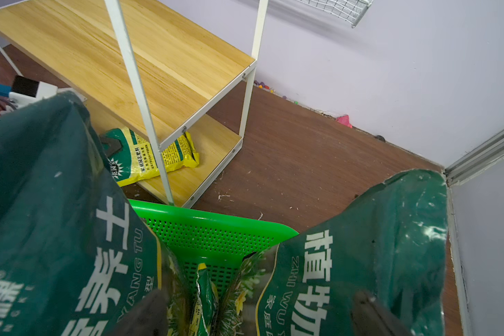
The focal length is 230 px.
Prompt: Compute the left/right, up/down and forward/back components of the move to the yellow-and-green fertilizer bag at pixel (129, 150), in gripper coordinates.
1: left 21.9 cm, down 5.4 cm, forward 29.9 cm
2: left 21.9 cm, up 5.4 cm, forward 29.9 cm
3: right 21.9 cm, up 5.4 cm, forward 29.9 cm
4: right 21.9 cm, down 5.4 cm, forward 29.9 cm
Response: 1: left 21.9 cm, down 5.4 cm, forward 29.9 cm

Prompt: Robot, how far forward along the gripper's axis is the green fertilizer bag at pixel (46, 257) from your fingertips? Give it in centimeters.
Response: 1.6 cm

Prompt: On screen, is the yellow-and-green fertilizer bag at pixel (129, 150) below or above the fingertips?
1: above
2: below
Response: 1: above

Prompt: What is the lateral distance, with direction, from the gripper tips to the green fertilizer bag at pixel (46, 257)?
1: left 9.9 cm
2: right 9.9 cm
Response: 1: left 9.9 cm

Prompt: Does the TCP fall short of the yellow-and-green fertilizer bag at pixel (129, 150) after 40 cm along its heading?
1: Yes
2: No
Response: 2: No

